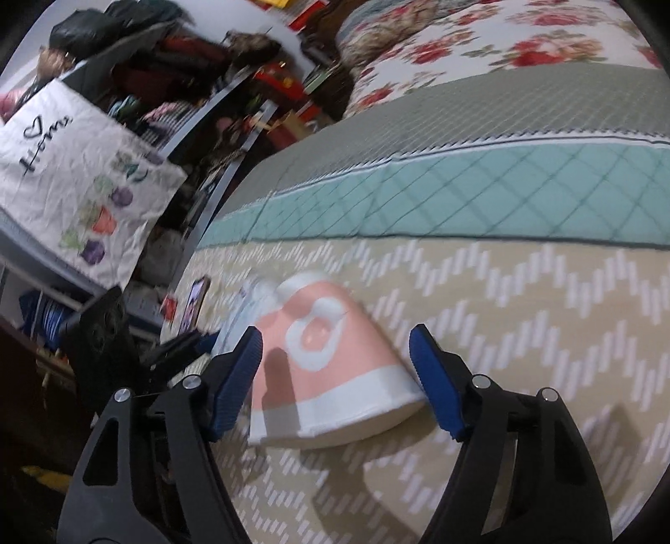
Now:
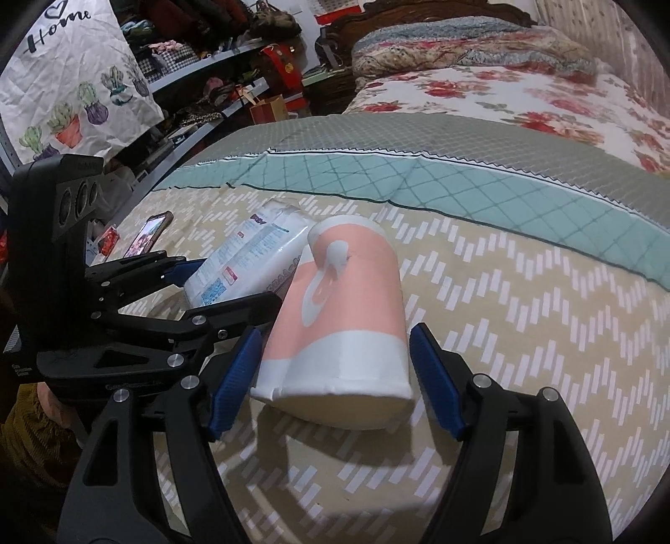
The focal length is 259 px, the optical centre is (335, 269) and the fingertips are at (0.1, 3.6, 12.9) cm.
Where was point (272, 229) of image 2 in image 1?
[246, 303]
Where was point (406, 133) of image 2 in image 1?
[381, 133]
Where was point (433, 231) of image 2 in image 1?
[396, 262]
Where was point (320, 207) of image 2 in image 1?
[305, 255]
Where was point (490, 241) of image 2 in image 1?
[456, 260]
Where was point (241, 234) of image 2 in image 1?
[233, 308]
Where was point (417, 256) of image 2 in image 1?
[379, 299]
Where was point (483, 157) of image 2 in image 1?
[456, 136]
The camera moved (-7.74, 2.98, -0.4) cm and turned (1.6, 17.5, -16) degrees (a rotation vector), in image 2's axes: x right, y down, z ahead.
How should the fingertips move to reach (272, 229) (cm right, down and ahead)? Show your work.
In image 1: (246, 303)
Lens distortion: small
Corrected for the turn = (246, 303) rotated by (-1.6, -17.5, 16) degrees = (135, 274)
Parallax in x = 135 - 272 = -137 px
Pixels from centre = 135 - 335 = -200 px
Depth = (focal length * move right - pixels from centre * move ahead) / parallax = (259 * (-7.74) - (-200) * (-0.4)) / (-137) = (-2004.66 - 80) / (-137) = -2084.66 / (-137) = 15.2 cm
Right of the camera = (x - centre x) * depth / focal length = (272 - 335) * 15.2 / 259 = -3.7 cm
Down from the camera = (y - centre y) * depth / focal length = (229 - 269) * 15.2 / 259 = -2.3 cm
Offset = (right, down, depth) - fingertips = (-3.7, -2.3, 15.2) - (0.1, 3.6, 12.9) = (-3.8, -5.9, 2.3) cm
Between the fingers? no
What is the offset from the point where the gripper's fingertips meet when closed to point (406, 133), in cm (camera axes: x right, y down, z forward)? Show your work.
In image 1: (381, 133)
Lens distortion: significant, but it mostly cancels in the depth
Corrected for the turn = (381, 133) rotated by (-1.6, -17.5, 16) degrees = (336, 152)
Parallax in x = 336 - 406 = -70 px
Pixels from centre = 336 - 335 = 1 px
Depth = (focal length * move right - pixels from centre * move ahead) / parallax = (259 * (-7.74) - 1 * (-0.4)) / (-70) = (-2004.66 - (-0.4)) / (-70) = -2004.26 / (-70) = 28.6 cm
Right of the camera ~ 9.0 cm
Down from the camera ~ -17.2 cm
Offset = (right, down, depth) - fingertips = (9.0, -17.2, 28.6) - (0.1, 3.6, 12.9) = (8.9, -20.8, 15.7) cm
Between the fingers? no
